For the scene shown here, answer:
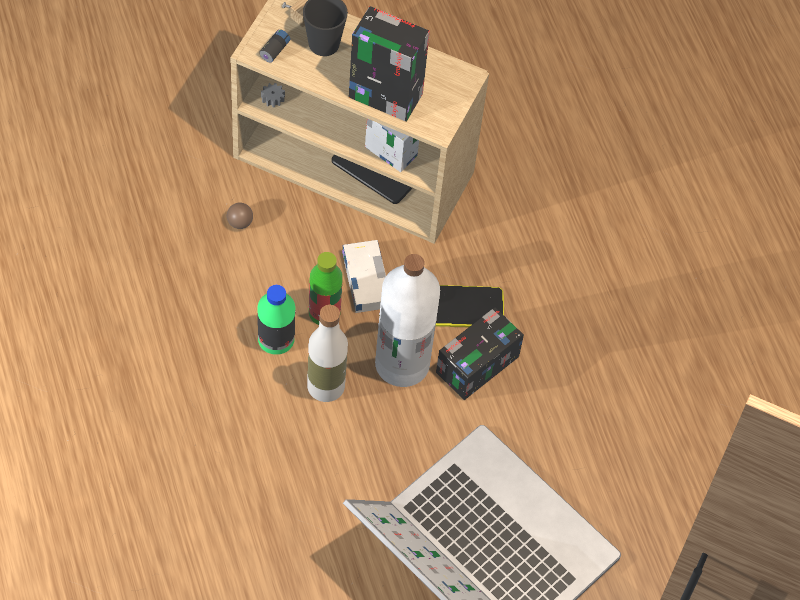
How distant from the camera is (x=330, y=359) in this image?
312.8cm

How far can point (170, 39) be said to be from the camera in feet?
11.779

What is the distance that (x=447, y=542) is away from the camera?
3.125m

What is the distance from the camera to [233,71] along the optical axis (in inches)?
128.29

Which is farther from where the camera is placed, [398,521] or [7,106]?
[7,106]

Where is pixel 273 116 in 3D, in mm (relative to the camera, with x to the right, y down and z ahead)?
(-206, -299, 3343)

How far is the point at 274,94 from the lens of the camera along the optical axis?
10.978ft

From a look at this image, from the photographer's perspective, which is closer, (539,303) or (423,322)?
(423,322)

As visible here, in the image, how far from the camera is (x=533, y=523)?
3.150 m

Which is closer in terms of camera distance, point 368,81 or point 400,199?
point 368,81

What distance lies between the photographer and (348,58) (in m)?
3.242

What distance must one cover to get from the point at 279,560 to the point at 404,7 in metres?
1.084

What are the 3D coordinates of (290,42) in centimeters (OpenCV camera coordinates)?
(-17.4, -40.9, 325.1)

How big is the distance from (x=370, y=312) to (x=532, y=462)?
367 millimetres

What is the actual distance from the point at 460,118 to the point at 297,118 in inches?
11.85

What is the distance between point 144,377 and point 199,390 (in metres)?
0.090

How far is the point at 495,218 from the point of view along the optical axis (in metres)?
3.440
